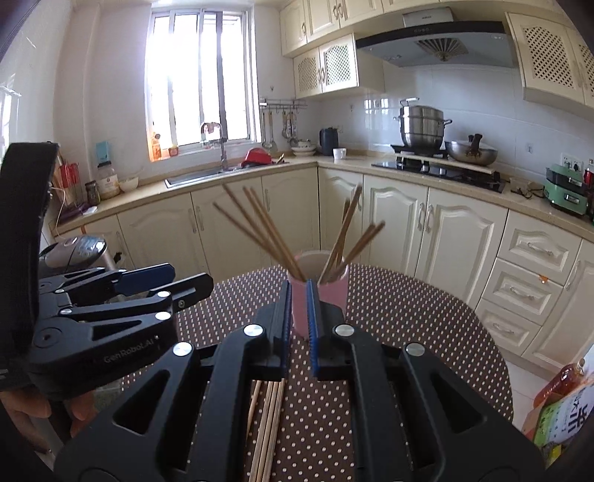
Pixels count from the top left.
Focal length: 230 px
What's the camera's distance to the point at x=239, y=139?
I'd say 182.9 centimeters.
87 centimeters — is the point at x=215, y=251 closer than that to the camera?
no
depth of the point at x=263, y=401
Roughly 21.8 centimeters from the viewpoint.
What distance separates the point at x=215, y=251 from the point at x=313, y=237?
That's roughly 75.5 centimeters.
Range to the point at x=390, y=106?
Close to 150.7 centimeters.
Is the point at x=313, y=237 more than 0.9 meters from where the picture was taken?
yes
